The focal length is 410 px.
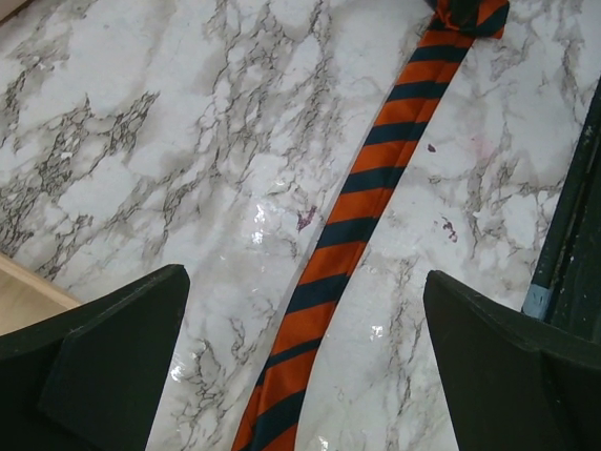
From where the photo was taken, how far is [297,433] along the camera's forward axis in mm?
299

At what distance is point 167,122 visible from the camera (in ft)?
1.176

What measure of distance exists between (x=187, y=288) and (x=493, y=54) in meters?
0.444

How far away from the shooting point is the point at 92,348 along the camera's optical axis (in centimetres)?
9.1

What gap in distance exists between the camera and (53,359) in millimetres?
78

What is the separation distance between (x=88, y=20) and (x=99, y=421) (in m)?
0.391

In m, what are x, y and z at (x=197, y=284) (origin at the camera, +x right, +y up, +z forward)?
(-0.080, -0.045, 0.320)

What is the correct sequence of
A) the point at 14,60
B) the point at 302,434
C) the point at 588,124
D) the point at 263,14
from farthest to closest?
the point at 588,124, the point at 263,14, the point at 14,60, the point at 302,434

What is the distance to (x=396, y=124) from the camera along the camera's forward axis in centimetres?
39.6

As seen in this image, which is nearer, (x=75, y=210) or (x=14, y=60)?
(x=75, y=210)

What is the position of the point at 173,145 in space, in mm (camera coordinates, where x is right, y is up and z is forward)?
(-107, 67, 353)

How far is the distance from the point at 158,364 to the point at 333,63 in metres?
0.354

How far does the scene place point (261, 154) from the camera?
36.3 centimetres

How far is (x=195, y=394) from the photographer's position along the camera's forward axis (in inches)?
11.67

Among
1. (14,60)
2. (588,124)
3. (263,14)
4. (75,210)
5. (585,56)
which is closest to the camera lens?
(75,210)

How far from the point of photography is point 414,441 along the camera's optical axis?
31.0 cm

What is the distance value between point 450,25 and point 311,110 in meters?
0.197

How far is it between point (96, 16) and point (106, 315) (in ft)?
1.237

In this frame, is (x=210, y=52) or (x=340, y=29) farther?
(x=340, y=29)

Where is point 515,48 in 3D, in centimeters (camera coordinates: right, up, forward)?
(24.5, 20.1, 45.7)

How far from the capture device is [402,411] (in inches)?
12.43

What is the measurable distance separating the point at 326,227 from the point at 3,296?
0.241 m

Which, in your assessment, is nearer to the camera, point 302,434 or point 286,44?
point 302,434
